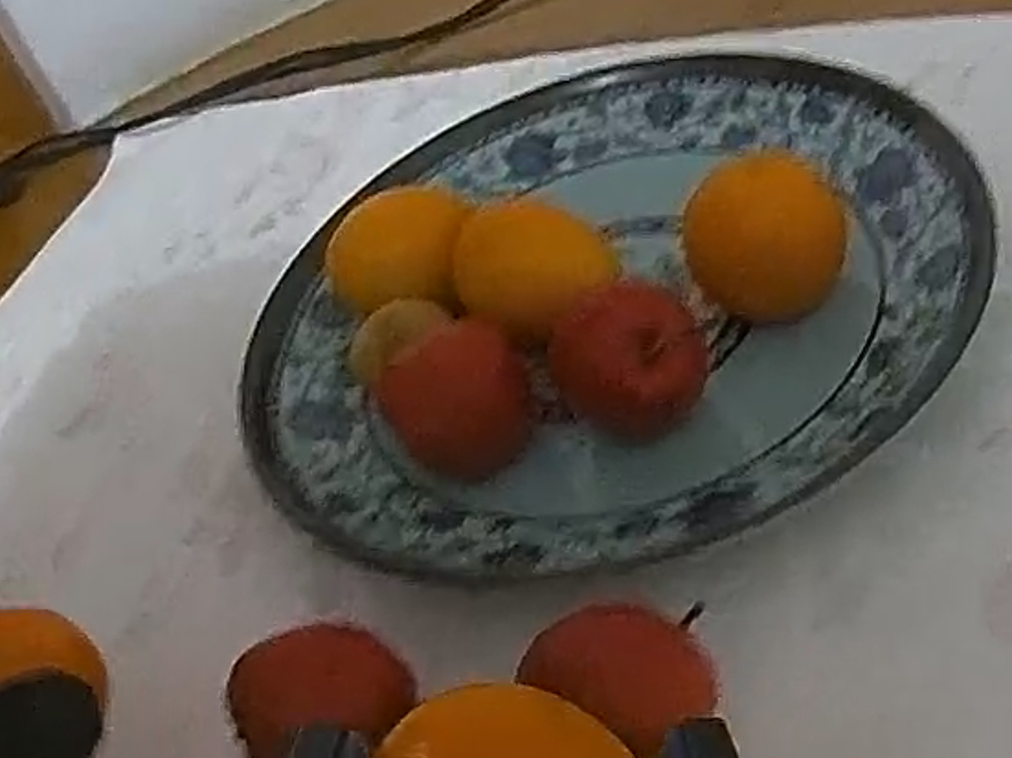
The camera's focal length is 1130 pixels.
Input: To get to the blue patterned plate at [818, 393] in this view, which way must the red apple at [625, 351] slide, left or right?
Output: right
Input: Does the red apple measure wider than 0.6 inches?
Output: yes
